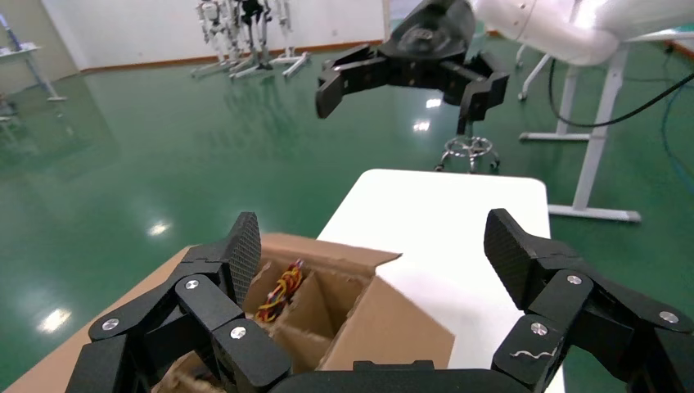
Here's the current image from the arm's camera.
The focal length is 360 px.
- pixel (245, 20) distance from lens (cm): 511
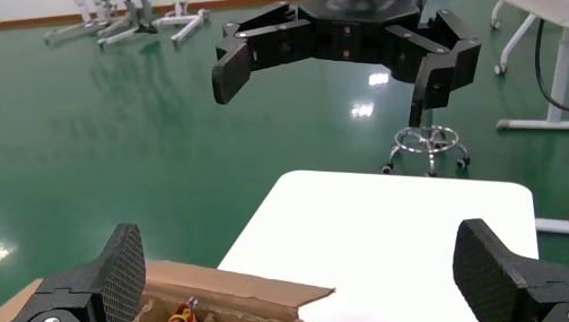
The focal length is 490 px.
- pixel (317, 243) distance from lens (cm): 101
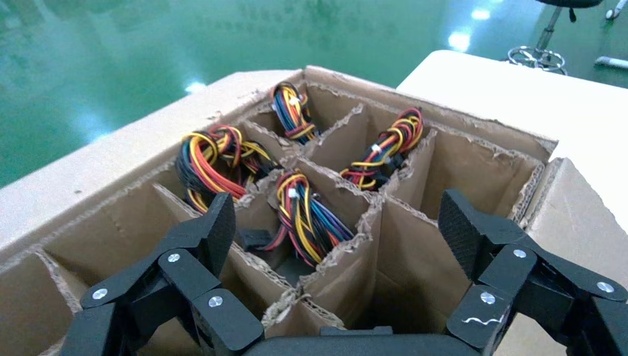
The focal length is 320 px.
- pixel (109, 300) distance from lens (cm): 9
